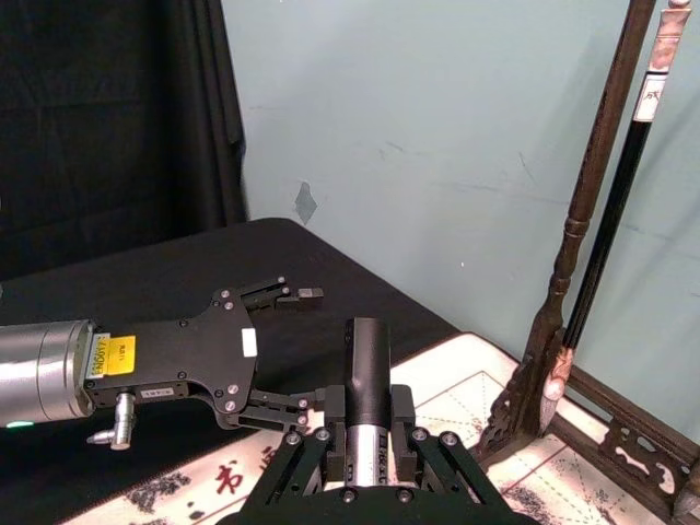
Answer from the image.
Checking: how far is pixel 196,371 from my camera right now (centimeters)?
Roughly 25.3 centimeters
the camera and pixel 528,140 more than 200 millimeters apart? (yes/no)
Yes
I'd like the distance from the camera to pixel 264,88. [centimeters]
Roughly 71.5 centimeters
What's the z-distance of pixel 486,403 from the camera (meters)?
Roughly 0.391 meters
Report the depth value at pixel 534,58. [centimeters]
Roughly 34.6 centimeters
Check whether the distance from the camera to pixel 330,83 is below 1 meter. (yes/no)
Yes
